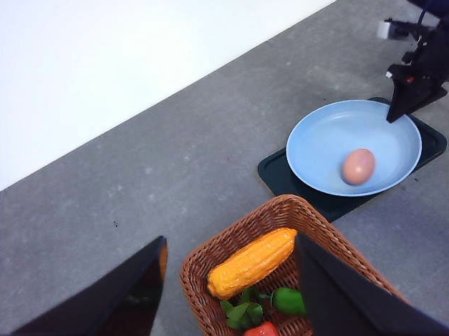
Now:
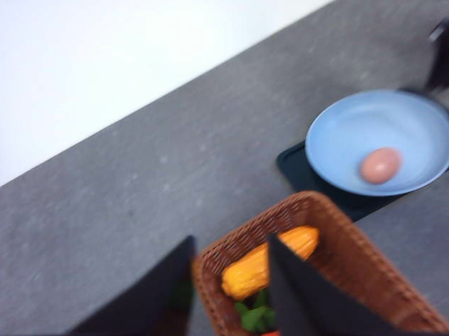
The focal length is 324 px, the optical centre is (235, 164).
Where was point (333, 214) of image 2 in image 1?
[310, 215]
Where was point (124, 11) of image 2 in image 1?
[108, 27]
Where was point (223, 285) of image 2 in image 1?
[208, 286]
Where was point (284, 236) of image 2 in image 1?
[266, 237]
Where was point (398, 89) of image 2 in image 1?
[368, 99]
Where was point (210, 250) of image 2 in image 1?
[196, 253]
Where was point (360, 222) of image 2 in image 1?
[336, 223]
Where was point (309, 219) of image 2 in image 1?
[288, 221]
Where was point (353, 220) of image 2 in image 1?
[329, 221]
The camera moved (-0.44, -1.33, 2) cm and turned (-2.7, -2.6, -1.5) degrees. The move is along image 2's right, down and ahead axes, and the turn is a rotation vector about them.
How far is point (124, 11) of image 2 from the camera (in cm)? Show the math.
In image 1: (108, 27)
Lens distortion: small
Corrected for the turn = (108, 27) rotated by (2.7, 2.6, 1.5) degrees = (126, 8)
Disparity in y = 8 - 11 = -3 px, too small to triangulate
Estimated depth: about 65.2 cm
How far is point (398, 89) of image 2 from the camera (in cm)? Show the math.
In image 1: (368, 99)
Lens distortion: small
Corrected for the turn = (368, 99) rotated by (2.7, 2.6, 1.5) degrees = (389, 85)
Disparity in x = 389 - 398 = -9 px, too small to triangulate
Estimated depth: about 58.5 cm
